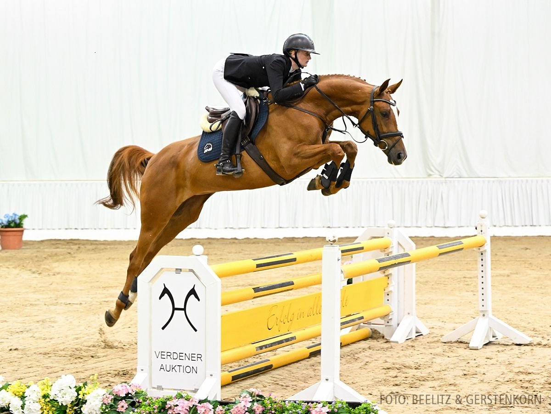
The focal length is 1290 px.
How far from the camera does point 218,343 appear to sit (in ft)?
17.5

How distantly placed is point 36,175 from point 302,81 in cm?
1503

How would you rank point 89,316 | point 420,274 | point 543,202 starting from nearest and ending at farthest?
point 89,316
point 420,274
point 543,202

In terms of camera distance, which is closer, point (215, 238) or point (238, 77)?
point (238, 77)

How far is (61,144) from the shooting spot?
72.7 feet

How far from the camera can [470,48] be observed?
810 inches

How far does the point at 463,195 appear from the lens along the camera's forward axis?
20469 millimetres

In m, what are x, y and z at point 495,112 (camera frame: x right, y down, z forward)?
(3.50, -1.50, 20.53)

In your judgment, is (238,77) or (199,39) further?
(199,39)

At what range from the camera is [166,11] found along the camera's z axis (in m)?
21.6

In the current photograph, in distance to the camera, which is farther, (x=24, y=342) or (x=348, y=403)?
(x=24, y=342)

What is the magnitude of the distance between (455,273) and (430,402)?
364 inches

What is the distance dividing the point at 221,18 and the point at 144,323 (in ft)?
53.9

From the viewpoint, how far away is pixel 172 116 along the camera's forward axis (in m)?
21.9

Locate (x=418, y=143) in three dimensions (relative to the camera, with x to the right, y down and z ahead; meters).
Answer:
(2.29, -1.02, 20.80)

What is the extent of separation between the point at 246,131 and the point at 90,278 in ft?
25.2

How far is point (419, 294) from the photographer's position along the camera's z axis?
1273 cm

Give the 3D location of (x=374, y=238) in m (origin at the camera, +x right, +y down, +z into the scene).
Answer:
(0.73, 0.23, 9.51)

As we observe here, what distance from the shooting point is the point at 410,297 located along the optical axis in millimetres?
9352

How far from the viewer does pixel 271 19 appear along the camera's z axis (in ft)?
70.4

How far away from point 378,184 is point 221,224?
9.02 ft

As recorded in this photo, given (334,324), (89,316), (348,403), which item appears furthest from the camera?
(89,316)

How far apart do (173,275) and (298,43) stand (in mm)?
2227
